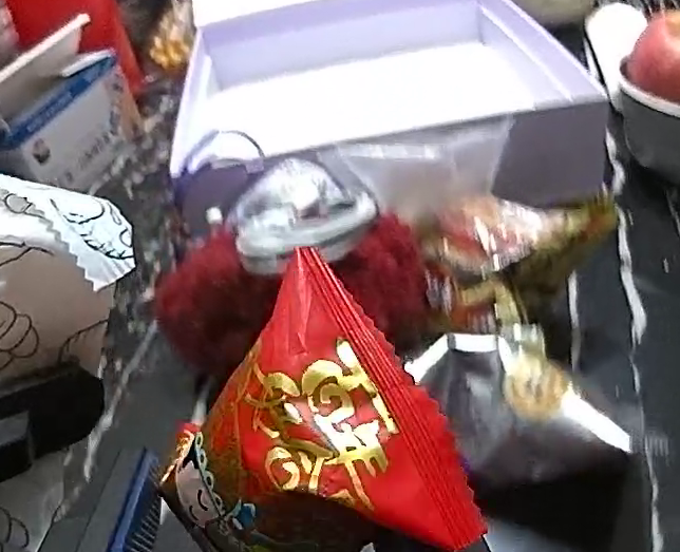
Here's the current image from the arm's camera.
Work out how much farther the spot at pixel (116, 325) lies from the camera than the spot at pixel (439, 544) does. Use a full sentence.
Answer:
Relative to the camera, the spot at pixel (116, 325) is deeper than the spot at pixel (439, 544) by 23 centimetres.
Depth reading at the silver packet at (508, 403)? Use a full sentence.
Answer:
Seen from the camera, the silver packet at (508, 403) lies at a depth of 20 centimetres.
Guess how far the spot at pixel (556, 77) is from the lens. Use a full sentence.
Answer:
The z-distance from the camera to the spot at pixel (556, 77) is 36 centimetres.
i need the depth for the spot at pixel (246, 413)
Use a full sentence.
Answer:
In camera coordinates, the spot at pixel (246, 413) has a depth of 10 centimetres.
